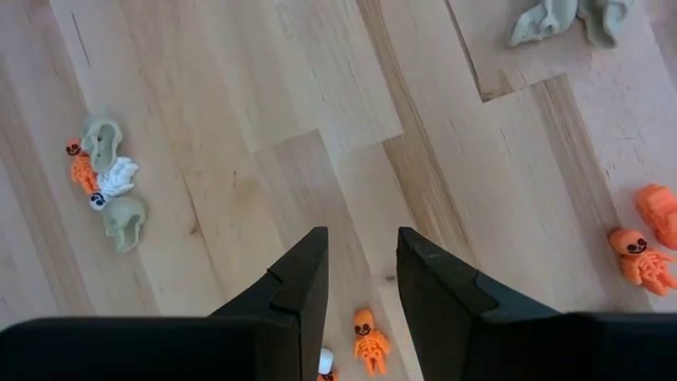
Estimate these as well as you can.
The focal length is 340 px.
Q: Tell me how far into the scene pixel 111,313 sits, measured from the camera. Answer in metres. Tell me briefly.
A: Estimated at 0.217 m.
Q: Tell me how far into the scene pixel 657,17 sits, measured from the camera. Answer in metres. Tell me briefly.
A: Estimated at 0.169 m.
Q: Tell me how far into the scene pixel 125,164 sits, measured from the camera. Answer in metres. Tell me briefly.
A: Estimated at 0.202 m.
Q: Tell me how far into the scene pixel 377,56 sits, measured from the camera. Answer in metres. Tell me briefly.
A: Estimated at 0.188 m.
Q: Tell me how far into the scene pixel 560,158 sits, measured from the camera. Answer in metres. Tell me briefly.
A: Estimated at 0.178 m.
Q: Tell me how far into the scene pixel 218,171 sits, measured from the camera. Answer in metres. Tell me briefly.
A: Estimated at 0.203 m.
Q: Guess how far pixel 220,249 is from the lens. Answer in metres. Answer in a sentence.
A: I'd estimate 0.205 m.
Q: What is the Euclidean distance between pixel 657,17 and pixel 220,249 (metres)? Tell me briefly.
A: ~0.261 m
